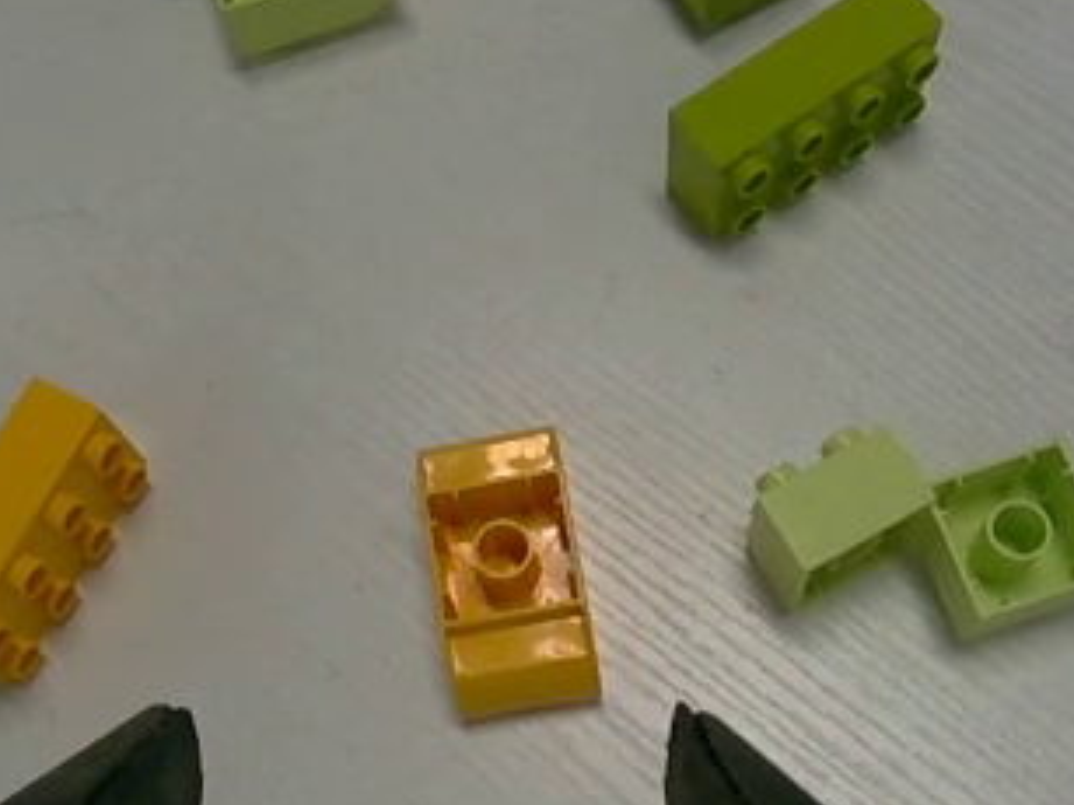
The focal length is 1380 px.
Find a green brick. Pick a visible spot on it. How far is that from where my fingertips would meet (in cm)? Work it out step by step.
Where the fingertips would meet: at (429, 744), depth ≈ 14.9 cm
Green brick: at (802, 106), depth ≈ 30.6 cm
Forward = object depth − fingertip depth = 30.6 − 14.9 = 15.7 cm
Right of the fingertips ≈ 7.7 cm
Down from the fingertips ≈ -12.5 cm
Distance = √(forward² + right² + down²) = √(15.7² + 7.7² + (-12.5)²) = 21.5 cm
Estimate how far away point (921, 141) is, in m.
0.335
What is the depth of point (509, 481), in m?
0.297
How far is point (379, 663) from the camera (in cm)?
31.2
